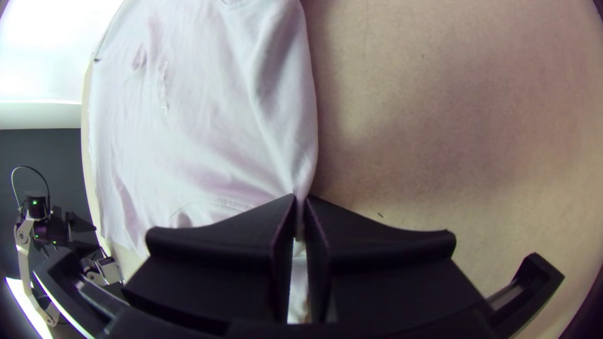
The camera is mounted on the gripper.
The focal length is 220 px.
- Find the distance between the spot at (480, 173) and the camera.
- 7.8 centimeters
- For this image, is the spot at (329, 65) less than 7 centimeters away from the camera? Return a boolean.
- False
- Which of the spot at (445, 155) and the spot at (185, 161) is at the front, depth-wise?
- The spot at (445, 155)
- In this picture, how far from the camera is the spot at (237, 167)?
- 13.5 centimeters
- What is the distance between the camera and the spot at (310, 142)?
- 10.9 centimeters
